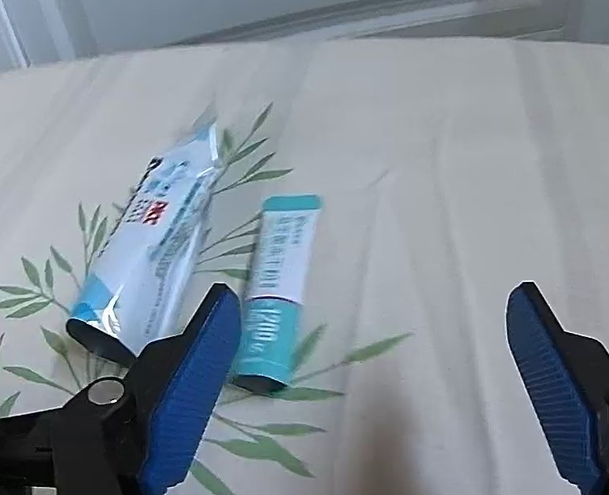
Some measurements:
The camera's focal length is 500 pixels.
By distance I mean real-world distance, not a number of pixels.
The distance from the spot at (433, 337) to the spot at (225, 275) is 80 millimeters.
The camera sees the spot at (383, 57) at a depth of 275 millimeters.
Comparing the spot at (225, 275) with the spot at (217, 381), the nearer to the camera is the spot at (217, 381).
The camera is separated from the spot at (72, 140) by 271 millimeters.
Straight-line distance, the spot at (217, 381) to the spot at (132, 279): 66 millimeters.
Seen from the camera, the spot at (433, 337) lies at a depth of 158 millimeters.
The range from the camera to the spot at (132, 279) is 161 millimeters.
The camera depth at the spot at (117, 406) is 80 millimeters.
